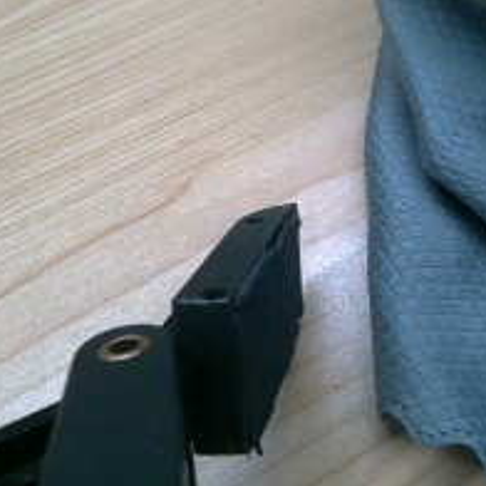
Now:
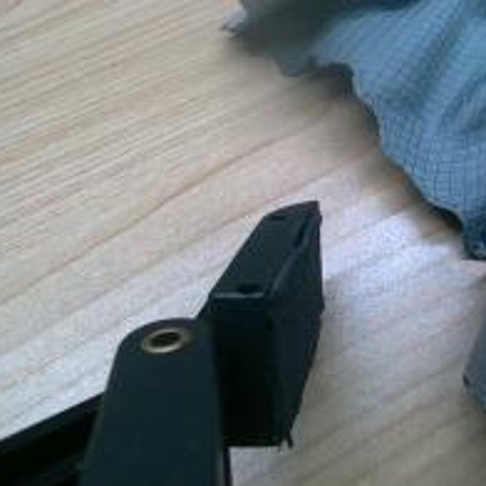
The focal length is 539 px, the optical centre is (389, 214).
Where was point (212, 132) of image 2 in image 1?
[56, 215]
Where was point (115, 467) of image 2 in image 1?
on the gripper
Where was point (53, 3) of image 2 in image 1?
out of view
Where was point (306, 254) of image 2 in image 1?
on the gripper
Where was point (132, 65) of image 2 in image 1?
out of view
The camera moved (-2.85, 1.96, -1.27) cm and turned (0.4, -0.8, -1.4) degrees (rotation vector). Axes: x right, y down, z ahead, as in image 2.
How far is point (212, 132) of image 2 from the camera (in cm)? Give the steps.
Same point in image 1: (56, 215)
Lens distortion: small
Without the rotation = (56, 215) rotated by (-0.4, 0.8, 1.4) degrees = (66, 211)
Parallax in x = 66 − 212 = -146 px
Pixels from centre = 66 − 389 = -323 px
Depth = (focal length × move right − pixels from centre × move ahead) / parallax = (539 × (-2.85) − (-323) × (-1.27)) / (-146) = (-1536.15 − 410.21) / (-146) = -1946.36 / (-146) = 13.3 cm
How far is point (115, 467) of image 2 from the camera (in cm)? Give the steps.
Same point in image 1: it moves with the camera, so can't triangulate
Depth ≈ 4.8 cm
